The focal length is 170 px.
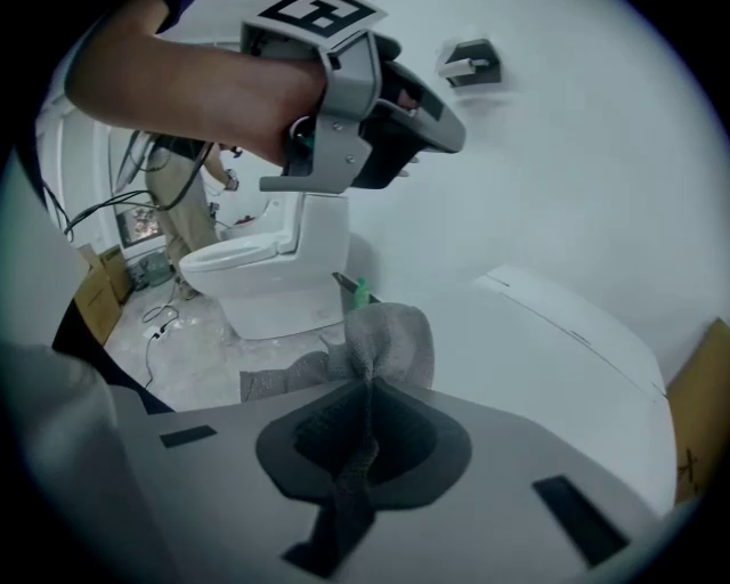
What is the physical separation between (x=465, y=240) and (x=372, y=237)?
509 millimetres

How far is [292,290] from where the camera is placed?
0.751 m

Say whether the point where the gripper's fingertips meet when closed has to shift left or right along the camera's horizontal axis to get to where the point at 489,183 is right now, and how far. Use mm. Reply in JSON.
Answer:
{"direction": "right", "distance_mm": 363}

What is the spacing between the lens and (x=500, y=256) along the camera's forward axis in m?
0.438

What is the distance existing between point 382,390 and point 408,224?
2.334ft

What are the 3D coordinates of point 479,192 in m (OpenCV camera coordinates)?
(0.338, -0.303, 0.426)

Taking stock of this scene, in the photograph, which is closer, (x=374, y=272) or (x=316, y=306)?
(x=316, y=306)

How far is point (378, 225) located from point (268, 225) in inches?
40.12

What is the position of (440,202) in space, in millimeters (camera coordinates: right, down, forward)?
(257, -316, 542)

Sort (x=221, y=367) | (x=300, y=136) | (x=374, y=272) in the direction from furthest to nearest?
(x=374, y=272)
(x=221, y=367)
(x=300, y=136)

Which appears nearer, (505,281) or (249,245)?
(505,281)

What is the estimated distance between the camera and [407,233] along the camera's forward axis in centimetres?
70.9

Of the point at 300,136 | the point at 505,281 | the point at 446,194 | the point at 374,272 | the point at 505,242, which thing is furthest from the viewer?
the point at 374,272

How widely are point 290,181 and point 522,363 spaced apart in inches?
10.80

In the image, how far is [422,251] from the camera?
26.55 inches

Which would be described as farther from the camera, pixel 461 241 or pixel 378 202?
pixel 378 202

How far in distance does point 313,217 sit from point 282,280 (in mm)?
288

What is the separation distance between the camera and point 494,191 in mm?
391

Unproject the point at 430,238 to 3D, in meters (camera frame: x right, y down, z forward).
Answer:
(0.240, -0.204, 0.626)

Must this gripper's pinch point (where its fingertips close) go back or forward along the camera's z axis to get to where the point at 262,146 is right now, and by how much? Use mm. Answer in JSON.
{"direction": "back", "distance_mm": 25}

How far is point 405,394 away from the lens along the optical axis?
8.1 centimetres

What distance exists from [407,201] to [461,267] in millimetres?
345

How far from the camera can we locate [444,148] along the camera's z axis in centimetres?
12.6

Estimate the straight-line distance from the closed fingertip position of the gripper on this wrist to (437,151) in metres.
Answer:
0.210

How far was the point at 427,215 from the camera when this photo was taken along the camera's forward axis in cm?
60.4

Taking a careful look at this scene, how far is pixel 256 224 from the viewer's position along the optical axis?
127.2 cm

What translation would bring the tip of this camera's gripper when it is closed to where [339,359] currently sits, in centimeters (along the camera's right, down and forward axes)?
(-1.3, -0.7, 0.7)
